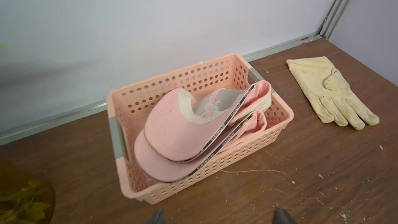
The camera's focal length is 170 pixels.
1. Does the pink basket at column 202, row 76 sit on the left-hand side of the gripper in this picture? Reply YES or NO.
YES
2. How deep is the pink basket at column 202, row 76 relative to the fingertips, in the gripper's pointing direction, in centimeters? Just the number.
33.9
